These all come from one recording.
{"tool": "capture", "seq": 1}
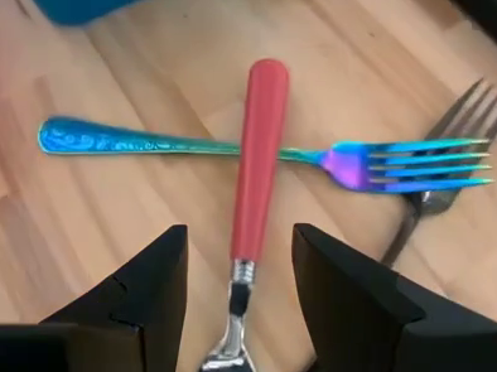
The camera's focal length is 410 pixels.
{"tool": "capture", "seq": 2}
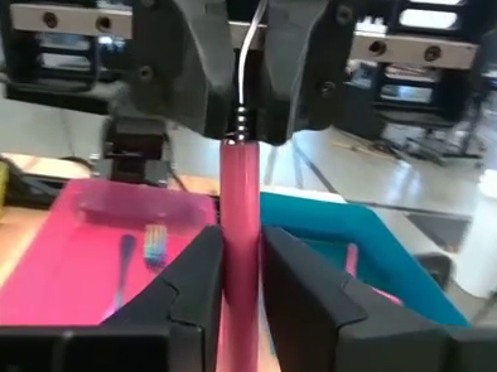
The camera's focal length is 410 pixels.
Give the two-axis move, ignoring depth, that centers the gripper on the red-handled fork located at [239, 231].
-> Left by 3 millimeters / up by 7 millimeters
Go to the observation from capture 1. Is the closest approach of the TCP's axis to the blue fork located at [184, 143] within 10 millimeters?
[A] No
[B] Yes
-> A
